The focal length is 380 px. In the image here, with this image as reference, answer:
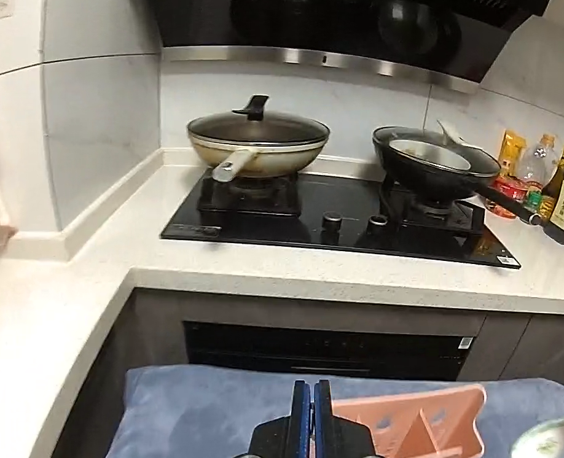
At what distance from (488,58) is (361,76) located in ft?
1.201

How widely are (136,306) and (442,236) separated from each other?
26.09 inches

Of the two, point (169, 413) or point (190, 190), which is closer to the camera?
point (169, 413)

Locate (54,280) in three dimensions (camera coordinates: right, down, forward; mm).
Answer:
(-396, 72, 566)

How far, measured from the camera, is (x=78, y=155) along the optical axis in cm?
65.1

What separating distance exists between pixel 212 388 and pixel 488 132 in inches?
43.18

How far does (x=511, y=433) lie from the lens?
15.58 inches

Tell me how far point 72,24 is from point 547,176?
1302 mm

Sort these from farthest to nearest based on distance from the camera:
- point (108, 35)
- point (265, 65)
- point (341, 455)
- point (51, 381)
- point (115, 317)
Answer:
point (265, 65)
point (108, 35)
point (115, 317)
point (51, 381)
point (341, 455)

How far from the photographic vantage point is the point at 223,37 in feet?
2.981

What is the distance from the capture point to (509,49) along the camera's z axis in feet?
3.058

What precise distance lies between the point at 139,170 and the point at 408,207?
688 mm

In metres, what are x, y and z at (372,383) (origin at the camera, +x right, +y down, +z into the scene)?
(0.126, 0.214, 0.484)

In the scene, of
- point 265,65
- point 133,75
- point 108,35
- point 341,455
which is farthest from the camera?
point 265,65

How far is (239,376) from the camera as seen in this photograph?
49.0 cm

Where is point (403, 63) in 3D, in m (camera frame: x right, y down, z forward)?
(0.317, -0.463, 0.925)

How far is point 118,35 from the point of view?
717 mm

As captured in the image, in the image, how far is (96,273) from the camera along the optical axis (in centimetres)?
59.2

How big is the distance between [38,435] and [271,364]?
0.496m

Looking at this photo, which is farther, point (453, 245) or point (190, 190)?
point (190, 190)

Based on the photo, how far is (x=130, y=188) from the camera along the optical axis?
89.4 cm

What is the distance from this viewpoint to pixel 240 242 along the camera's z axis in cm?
71.2

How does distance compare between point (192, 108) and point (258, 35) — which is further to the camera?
point (192, 108)
